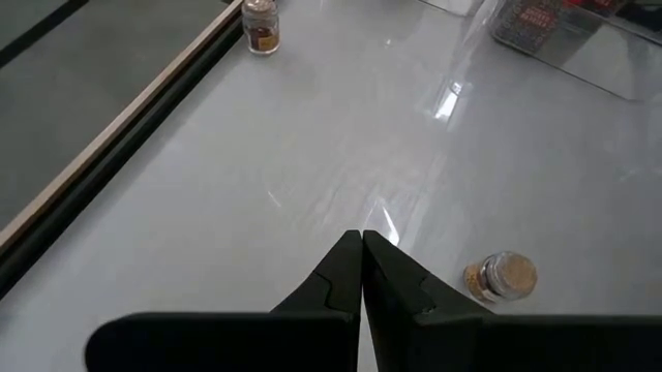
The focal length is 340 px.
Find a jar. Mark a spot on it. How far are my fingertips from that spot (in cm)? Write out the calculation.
Where the fingertips would meet: pixel (364, 247), depth ≈ 11.0 cm
Jar: pixel (261, 27), depth ≈ 37.6 cm
Forward = object depth - fingertip depth = 37.6 - 11.0 = 26.6 cm
Right of the fingertips ≈ -9.1 cm
Down from the fingertips ≈ -20.1 cm
Total distance = √(forward² + right² + down²) = √(26.6² + (-9.1)² + (-20.1)²) = 34.6 cm
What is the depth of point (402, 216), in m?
0.343
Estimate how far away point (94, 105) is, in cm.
132.1
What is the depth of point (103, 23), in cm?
150.1
